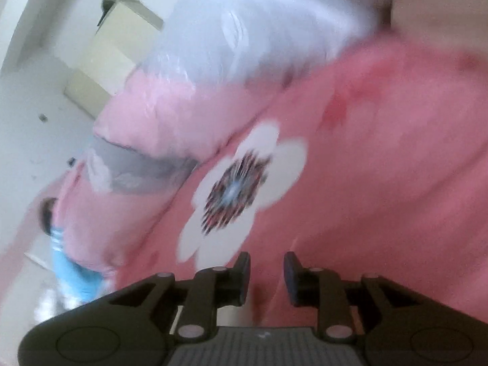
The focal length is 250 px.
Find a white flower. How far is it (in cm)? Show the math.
Location: (239, 191)
Edge pixels: (181, 262), (281, 142)
Size in the image = √((281 - 181)² + (262 - 142)²) = 156 px
Real size ≈ 21.0 cm
Distance from the camera = focal length × real size / size in the image = 250 × 21.0 / 156 = 33.7 cm
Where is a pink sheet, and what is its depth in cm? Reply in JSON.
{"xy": [395, 194], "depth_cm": 14.3}
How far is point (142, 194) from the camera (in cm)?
49.0
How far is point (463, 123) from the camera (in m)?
0.127
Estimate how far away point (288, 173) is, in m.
0.259
